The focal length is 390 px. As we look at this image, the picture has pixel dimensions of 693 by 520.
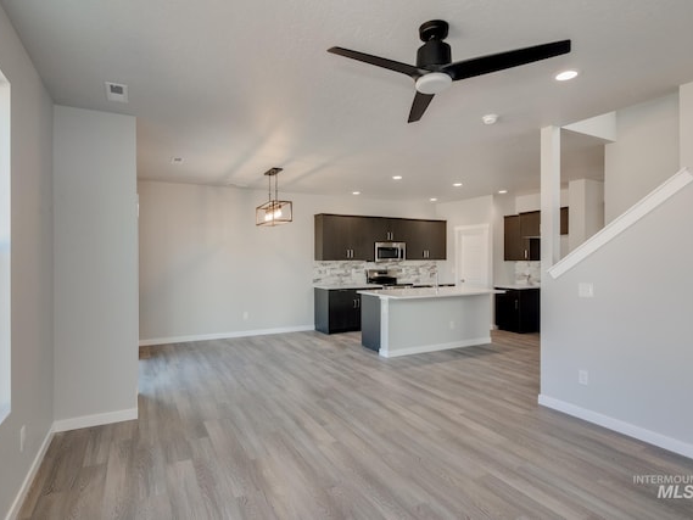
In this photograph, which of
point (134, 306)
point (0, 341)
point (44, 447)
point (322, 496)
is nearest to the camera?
point (0, 341)

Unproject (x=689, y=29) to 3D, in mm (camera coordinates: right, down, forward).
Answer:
(1922, -1290, 2240)

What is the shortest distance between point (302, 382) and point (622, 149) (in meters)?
4.13

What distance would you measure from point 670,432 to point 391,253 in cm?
560

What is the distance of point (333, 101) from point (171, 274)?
446 cm

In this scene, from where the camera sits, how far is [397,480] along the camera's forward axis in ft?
8.08

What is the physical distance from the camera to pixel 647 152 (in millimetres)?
3797

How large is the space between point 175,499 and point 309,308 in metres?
5.32

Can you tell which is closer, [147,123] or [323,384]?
[147,123]

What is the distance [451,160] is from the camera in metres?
5.04

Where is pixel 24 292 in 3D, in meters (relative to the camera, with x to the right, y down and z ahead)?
(-1.93, 0.20, 2.26)

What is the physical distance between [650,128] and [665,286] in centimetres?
170

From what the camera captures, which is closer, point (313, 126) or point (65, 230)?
point (65, 230)

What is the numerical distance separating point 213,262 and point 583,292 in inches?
212

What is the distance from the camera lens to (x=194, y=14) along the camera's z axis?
6.48 feet

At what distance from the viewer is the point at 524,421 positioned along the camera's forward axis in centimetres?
336

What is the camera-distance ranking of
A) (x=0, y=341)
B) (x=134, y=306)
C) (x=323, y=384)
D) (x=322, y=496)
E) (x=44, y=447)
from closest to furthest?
(x=0, y=341)
(x=322, y=496)
(x=44, y=447)
(x=134, y=306)
(x=323, y=384)

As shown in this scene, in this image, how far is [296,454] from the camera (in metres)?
2.77

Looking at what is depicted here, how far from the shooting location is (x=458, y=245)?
8856 mm

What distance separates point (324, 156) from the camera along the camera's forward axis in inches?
188

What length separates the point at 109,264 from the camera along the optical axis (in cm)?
323

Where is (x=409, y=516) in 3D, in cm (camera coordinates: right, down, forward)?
(34, 139, 211)

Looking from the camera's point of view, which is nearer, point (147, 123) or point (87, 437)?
point (87, 437)
